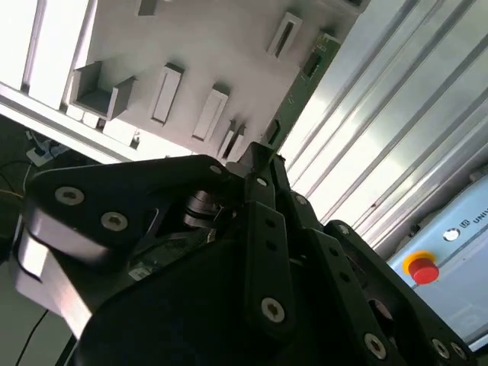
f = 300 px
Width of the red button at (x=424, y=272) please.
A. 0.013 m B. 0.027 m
B.
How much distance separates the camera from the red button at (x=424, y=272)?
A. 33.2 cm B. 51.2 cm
A.
